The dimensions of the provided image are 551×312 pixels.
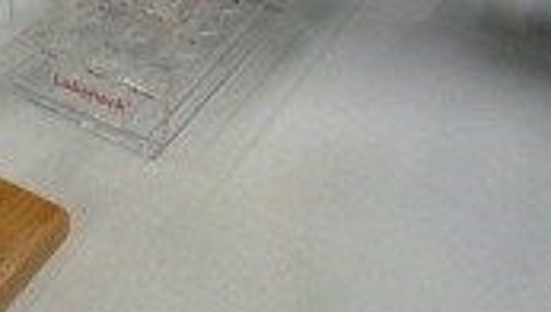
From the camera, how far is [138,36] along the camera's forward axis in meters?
0.271

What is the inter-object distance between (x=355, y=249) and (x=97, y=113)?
126 mm

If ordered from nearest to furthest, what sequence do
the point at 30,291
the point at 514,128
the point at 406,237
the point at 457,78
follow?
the point at 30,291 → the point at 406,237 → the point at 514,128 → the point at 457,78

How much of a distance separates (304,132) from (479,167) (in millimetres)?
83

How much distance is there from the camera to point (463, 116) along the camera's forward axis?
368mm

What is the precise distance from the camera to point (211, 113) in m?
0.333

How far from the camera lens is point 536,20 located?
46.0cm

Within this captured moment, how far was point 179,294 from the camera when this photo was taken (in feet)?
0.827

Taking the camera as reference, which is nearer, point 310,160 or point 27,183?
point 27,183

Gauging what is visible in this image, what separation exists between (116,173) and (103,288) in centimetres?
6.1

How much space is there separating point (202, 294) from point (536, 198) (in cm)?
16.6

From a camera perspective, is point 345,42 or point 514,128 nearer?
point 514,128

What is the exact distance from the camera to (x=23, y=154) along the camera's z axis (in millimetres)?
287

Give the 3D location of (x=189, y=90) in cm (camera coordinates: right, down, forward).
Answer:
(-4.3, -3.2, 33.9)

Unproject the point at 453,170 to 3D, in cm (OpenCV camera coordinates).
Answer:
(8.1, 0.7, 33.5)

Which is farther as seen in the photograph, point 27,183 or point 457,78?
point 457,78

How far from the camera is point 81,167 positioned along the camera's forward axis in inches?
11.38

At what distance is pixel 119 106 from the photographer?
0.973 ft

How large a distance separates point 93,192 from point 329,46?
0.572 ft

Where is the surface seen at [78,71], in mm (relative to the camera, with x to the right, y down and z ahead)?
(-87, -37, 297)

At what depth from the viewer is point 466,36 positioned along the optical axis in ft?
1.411

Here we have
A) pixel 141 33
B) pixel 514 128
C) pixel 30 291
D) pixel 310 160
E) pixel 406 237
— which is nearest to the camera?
pixel 30 291

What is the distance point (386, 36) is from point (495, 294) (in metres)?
0.182
